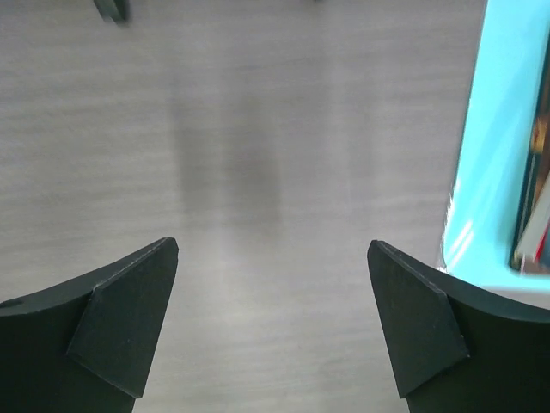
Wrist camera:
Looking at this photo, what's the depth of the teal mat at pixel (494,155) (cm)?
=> About 27.2 cm.
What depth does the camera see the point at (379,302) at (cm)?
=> I'd say 13.3 cm.
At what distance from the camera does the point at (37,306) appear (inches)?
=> About 2.8 in.
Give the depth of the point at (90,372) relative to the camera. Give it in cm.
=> The point at (90,372) sits about 8.2 cm away.
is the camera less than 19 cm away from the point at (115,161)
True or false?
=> False.
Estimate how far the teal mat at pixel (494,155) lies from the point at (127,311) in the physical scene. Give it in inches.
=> 11.4 in
